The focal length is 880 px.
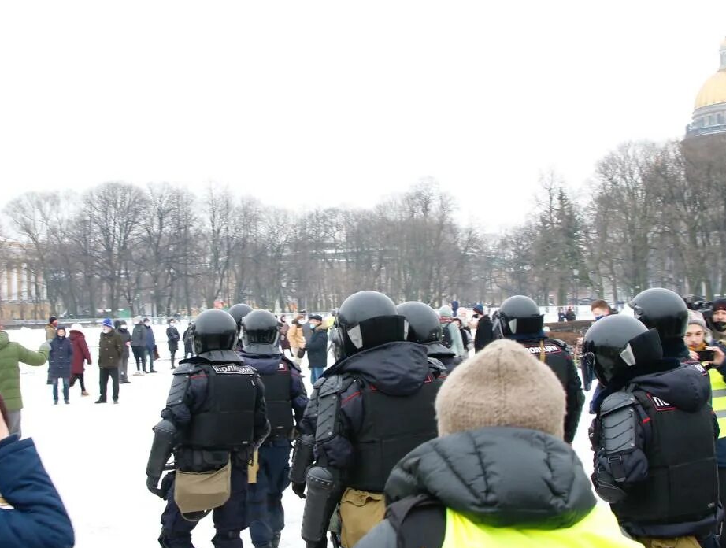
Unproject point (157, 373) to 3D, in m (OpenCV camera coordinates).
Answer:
(-7.28, 3.54, 30.70)

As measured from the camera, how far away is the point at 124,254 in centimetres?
7611

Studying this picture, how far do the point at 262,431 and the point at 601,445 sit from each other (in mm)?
2700

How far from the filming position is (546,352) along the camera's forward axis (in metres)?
8.75

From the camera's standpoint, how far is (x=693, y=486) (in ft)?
14.8

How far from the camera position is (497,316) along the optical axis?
10569mm

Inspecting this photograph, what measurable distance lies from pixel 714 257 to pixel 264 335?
57709mm

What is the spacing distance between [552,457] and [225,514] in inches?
173

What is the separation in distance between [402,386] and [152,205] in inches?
3011

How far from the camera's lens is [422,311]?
749 cm

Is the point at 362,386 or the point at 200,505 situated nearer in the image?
the point at 362,386

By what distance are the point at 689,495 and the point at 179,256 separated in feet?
245

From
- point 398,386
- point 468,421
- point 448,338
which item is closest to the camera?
point 468,421

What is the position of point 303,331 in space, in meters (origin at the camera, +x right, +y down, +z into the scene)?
(-1.71, 1.64, 25.11)

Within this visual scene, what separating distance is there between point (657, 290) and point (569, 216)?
218ft

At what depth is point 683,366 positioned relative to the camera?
4.77 metres

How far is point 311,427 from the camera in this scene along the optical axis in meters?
5.58

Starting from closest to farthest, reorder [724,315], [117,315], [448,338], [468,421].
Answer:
[468,421]
[724,315]
[448,338]
[117,315]

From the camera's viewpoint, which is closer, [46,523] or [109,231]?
[46,523]

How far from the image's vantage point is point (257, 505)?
7.33 m

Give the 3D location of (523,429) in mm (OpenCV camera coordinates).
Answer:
(382, 373, 2123)

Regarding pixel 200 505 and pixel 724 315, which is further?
pixel 724 315

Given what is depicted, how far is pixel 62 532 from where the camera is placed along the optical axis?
2.45m
